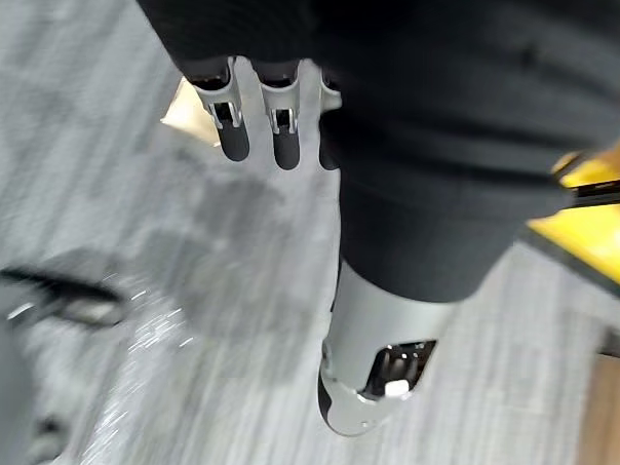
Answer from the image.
Question: Tell me how far into the scene the surface at (546, 353) sits, measured from the camera.
Answer: Its depth is about 40.1 inches.

Question: Tell me the distance from the camera to the surface at (545, 195).
Answer: The camera is 2.5 inches from the surface at (545, 195).

Question: Guess how far the surface at (206, 280) is from the lens.
Answer: Approximately 23.4 inches.

Question: Depth reading at the surface at (342, 332)?
Answer: It's roughly 4.4 inches from the lens.

Question: Less than 65 inches between the lens and the surface at (535, 348)? Yes or no?
Answer: Yes.

Question: How far is the surface at (589, 151) from me, looking through this camera?
Answer: Looks like 2.4 inches.

